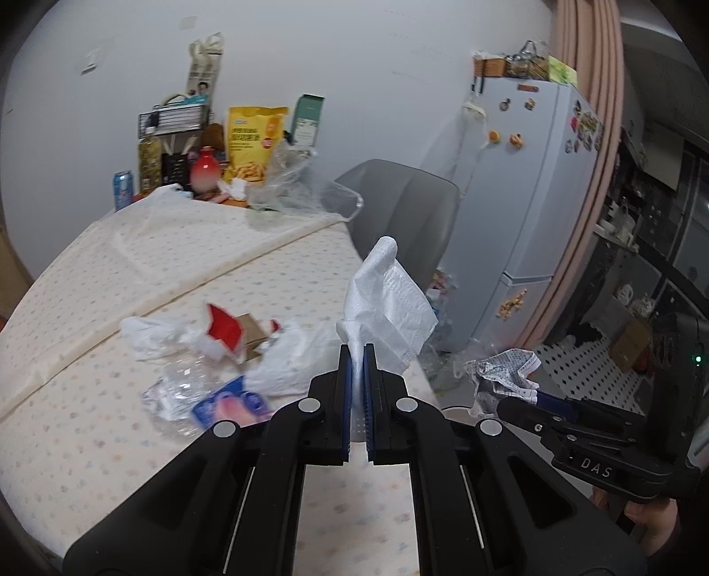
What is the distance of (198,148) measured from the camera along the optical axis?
758 millimetres

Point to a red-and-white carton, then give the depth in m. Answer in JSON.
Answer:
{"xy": [226, 330], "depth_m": 0.253}

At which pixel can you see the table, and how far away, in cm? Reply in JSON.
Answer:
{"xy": [132, 265], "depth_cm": 35.4}

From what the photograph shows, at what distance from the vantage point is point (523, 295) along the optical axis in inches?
43.17

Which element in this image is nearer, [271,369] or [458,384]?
[271,369]

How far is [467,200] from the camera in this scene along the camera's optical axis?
1168 mm

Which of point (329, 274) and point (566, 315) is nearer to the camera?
point (329, 274)

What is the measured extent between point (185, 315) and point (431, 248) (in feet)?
1.969

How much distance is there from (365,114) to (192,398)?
45.07 inches

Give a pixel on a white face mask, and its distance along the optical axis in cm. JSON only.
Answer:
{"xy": [390, 306], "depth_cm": 15.9}

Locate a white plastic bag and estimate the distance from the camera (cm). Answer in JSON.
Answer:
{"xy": [292, 359], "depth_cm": 24.2}

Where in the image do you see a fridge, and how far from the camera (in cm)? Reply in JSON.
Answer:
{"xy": [527, 199], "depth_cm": 87.1}

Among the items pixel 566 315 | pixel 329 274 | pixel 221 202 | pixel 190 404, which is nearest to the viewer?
pixel 190 404

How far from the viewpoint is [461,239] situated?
4.067ft

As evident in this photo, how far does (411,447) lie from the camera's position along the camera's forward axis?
65 mm

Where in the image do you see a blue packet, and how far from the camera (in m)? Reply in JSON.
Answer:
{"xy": [230, 405], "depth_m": 0.196}

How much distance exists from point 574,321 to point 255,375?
87.01 inches

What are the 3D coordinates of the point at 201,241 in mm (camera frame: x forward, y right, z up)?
(471, -300, 84)

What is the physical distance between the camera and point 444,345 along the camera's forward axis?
1285mm

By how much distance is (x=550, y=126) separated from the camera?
27.29 inches

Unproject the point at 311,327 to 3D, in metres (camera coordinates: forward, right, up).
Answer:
(0.343, -0.055, -0.056)

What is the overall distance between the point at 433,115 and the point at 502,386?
1.266 meters

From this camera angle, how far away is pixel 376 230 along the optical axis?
0.897 meters
